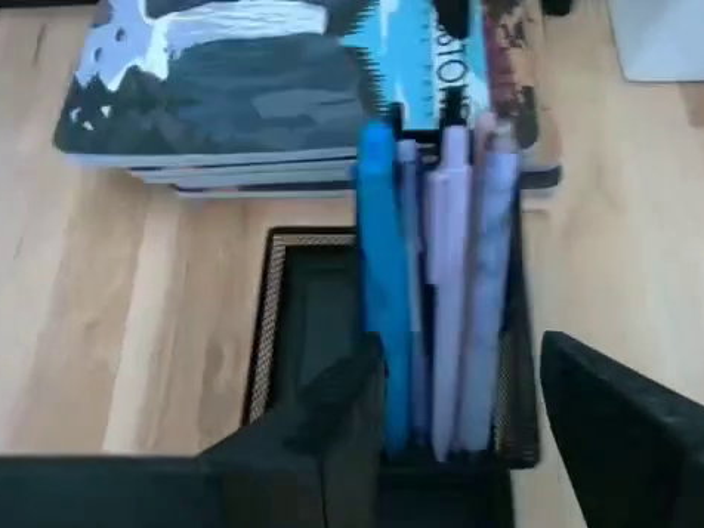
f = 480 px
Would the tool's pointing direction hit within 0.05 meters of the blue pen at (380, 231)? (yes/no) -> Yes.
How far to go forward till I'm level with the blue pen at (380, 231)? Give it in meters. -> 0.040 meters.
